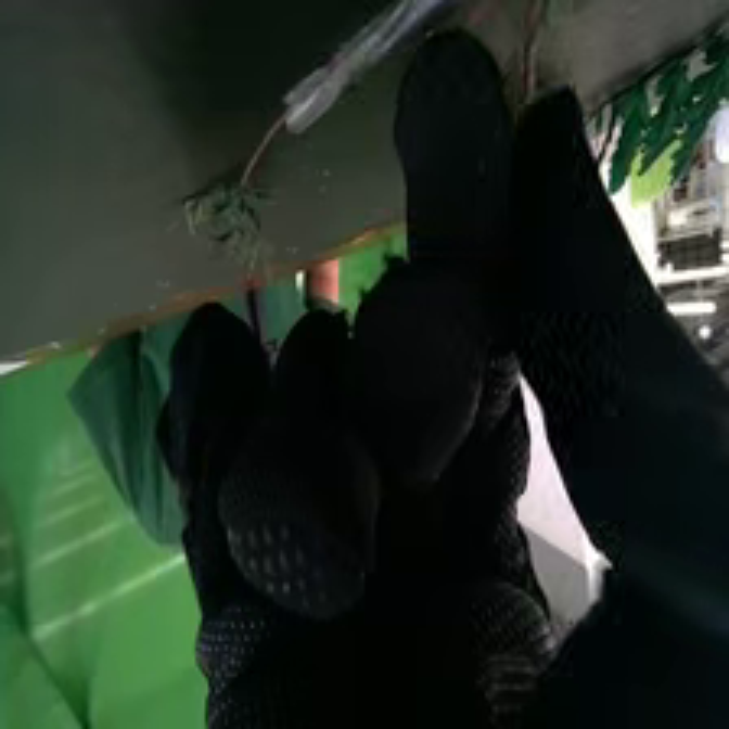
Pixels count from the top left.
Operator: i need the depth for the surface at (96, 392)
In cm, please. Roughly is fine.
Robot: 56 centimetres from the camera.
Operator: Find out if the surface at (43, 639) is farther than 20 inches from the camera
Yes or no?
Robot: Yes
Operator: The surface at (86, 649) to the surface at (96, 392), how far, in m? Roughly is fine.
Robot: Approximately 0.84 metres.
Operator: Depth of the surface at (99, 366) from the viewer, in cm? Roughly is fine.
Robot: Somewhere near 56 centimetres.
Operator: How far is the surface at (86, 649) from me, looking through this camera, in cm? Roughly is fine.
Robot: Looks like 111 centimetres.
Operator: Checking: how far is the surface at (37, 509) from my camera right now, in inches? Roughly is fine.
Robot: Looks like 41 inches.
